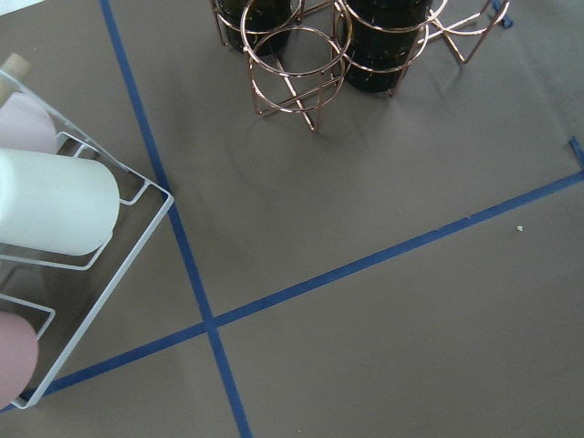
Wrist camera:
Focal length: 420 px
the surface at (112,283)–the surface at (285,401) distance	194 mm
the surface at (290,420) → the surface at (269,135) length	271 mm
depth to the surface at (69,95)	444 mm
the surface at (290,420) depth value	377 mm
depth of the surface at (269,135)	434 mm
